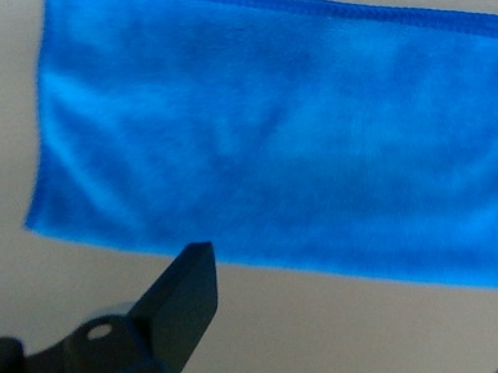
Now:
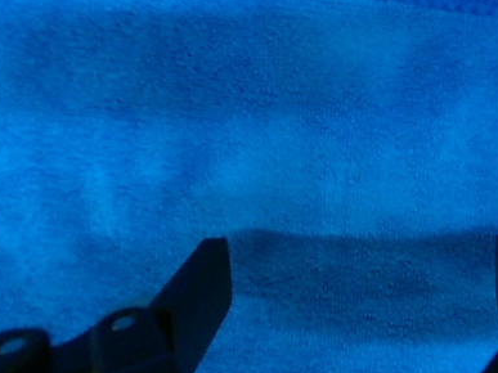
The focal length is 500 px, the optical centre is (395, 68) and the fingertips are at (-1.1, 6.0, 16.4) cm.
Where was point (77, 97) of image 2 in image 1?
[212, 76]
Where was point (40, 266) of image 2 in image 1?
[191, 172]
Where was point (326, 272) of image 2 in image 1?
[352, 175]
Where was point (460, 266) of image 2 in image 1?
[428, 171]
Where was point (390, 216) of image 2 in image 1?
[388, 142]
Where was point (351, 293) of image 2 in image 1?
[366, 187]
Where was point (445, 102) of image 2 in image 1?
[418, 77]
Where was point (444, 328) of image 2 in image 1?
[420, 207]
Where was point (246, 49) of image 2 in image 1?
[307, 49]
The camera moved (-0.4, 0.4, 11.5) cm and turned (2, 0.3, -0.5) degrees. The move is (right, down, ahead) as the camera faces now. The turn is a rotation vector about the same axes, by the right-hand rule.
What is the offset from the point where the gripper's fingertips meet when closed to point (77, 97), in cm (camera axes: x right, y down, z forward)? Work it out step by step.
In image 1: (212, 76)
Lens distortion: small
Without the rotation = (212, 76) rotated by (-2, -0.3, 0.5) degrees = (209, 92)
Disparity in x = 209 - 77 = 132 px
Pixels from centre = 209 - 395 = -186 px
Depth = (focal length * move right - pixels from centre * move ahead) / disparity = (500 * (-0.4) - (-186) * 11.5) / 132 = (-200 - (-2139)) / 132 = 1939 / 132 = 14.7 cm
Right of the camera ≈ -9.5 cm
Down from the camera ≈ 0.8 cm
From the fingertips = (right, down, depth) - fingertips = (-9.5, 0.8, 14.7) - (-1.1, 6.0, 16.4) = (-8.4, -5.2, -1.7) cm
Between the fingers? no
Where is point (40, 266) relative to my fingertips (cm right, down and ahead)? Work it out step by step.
In image 1: (191, 172)
Lens distortion: small
Without the rotation = (191, 172) rotated by (-2, -0.3, 0.5) degrees = (185, 189)
Disparity in x = 185 - 40 = 145 px
Pixels from centre = 185 - 395 = -210 px
Depth = (focal length * move right - pixels from centre * move ahead) / disparity = (500 * (-0.4) - (-210) * 11.5) / 145 = (-200 - (-2415)) / 145 = 2215 / 145 = 15.3 cm
Right of the camera = (x - centre x) * depth / focal length = (40 - 395) * 15.3 / 500 = -10.9 cm
Down from the camera = (y - centre y) * depth / focal length = (266 - 68) * 15.3 / 500 = 6.1 cm
From the fingertips = (right, down, depth) - fingertips = (-10.9, 6.1, 15.3) - (-1.1, 6.0, 16.4) = (-9.8, 0.1, -1.1) cm
Between the fingers? no
